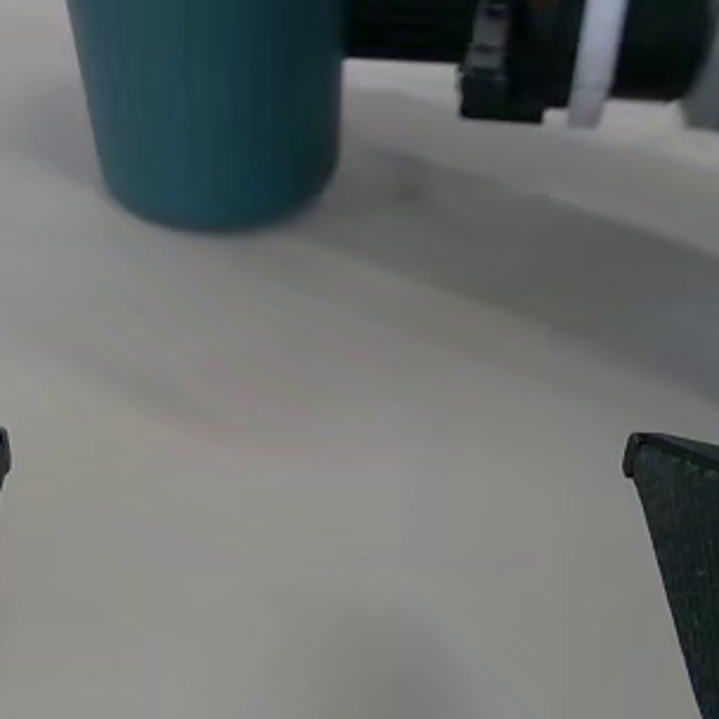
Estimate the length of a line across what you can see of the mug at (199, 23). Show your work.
Physical size ≈ 7.5 cm
Edge pixels: (72, 23), (341, 23)
Size in the image = 341 - 72 = 269 px
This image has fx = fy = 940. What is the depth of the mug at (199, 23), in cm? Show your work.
Depth = focal length · physical size / size in the image = 940 · 7.5 / 269 = 26.2 cm
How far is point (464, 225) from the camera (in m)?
0.301
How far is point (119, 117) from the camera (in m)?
0.265
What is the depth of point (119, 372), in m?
0.228
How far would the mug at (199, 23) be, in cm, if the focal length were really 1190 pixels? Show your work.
Depth = focal length · physical size / size in the image = 1190 · 7.5 / 269 = 33.2 cm
